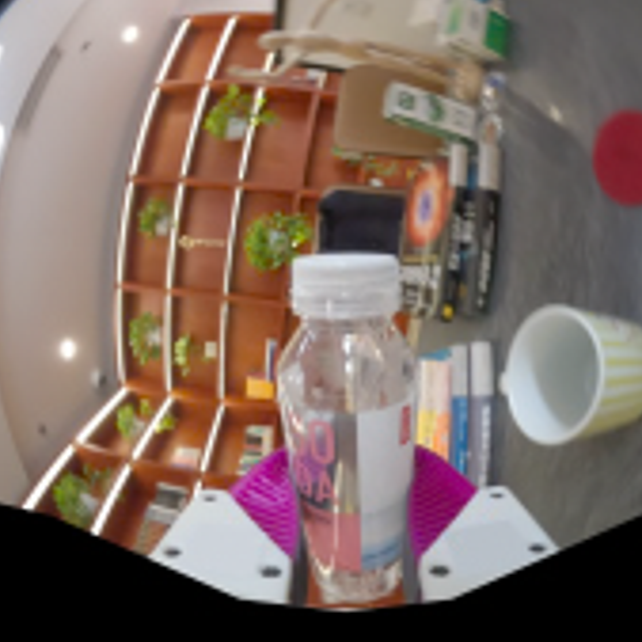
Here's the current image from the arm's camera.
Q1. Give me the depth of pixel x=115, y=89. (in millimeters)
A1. I'd say 1593 mm.

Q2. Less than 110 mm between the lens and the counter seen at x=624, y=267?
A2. No

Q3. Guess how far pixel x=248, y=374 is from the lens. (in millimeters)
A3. I'd say 2601 mm.

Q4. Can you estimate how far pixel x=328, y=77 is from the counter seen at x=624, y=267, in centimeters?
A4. Just about 262.6 cm.

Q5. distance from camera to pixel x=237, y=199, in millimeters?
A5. Pixel x=237, y=199 sits about 2195 mm away.

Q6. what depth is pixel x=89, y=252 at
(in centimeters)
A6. About 197.1 cm.

